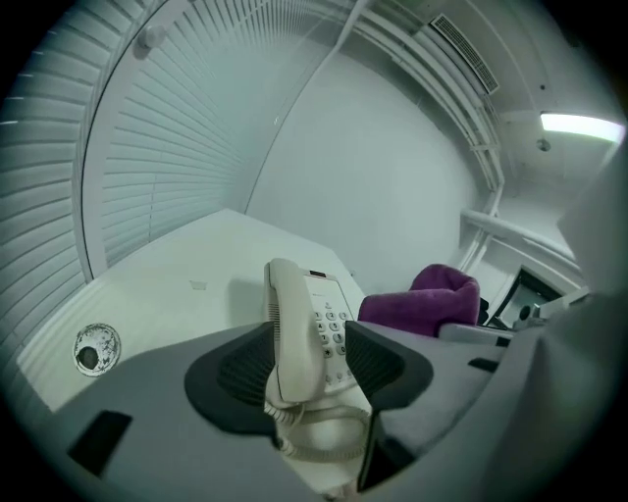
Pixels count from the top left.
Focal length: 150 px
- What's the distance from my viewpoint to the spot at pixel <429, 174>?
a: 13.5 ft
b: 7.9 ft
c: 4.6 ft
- c
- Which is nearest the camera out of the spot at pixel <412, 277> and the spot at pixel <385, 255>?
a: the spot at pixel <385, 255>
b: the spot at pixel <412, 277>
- a
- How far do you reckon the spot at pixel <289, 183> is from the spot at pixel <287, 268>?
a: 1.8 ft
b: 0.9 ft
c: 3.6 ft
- c
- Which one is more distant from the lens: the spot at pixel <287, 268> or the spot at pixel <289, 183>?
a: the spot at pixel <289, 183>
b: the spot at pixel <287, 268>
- a
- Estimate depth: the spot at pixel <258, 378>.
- 0.3 ft.
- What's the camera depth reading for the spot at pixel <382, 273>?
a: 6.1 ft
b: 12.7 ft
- a
